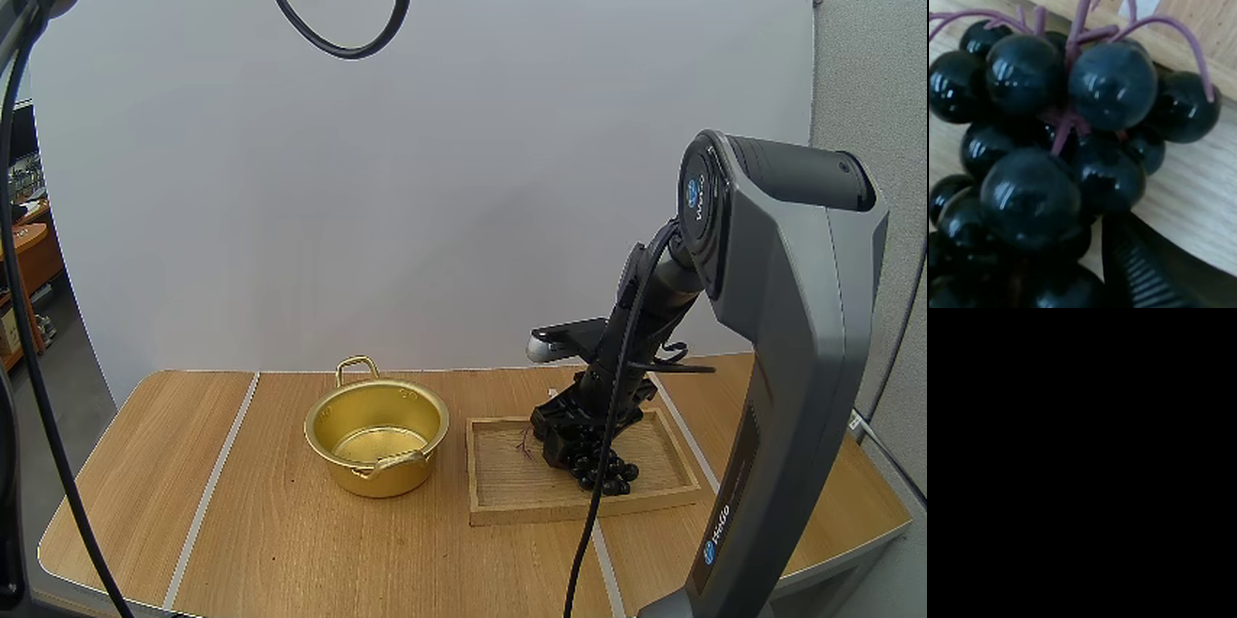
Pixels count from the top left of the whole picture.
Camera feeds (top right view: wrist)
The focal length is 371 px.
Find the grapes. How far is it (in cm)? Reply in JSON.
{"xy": [1039, 164], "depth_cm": 7.7}
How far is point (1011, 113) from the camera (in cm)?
9.3
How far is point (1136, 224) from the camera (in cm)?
9.8
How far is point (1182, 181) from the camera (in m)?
0.127
